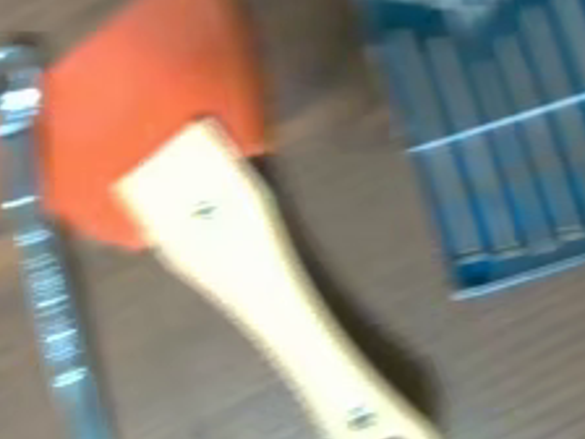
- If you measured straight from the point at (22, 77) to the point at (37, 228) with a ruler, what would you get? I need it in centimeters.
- 5.1cm.
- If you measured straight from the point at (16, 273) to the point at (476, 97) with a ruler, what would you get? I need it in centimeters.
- 15.8cm.
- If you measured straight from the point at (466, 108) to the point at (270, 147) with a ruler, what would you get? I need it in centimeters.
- 6.3cm.
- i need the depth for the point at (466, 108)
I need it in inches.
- 10.1in.
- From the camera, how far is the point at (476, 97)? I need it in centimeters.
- 25.7cm.
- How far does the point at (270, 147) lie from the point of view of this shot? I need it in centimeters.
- 27.1cm.
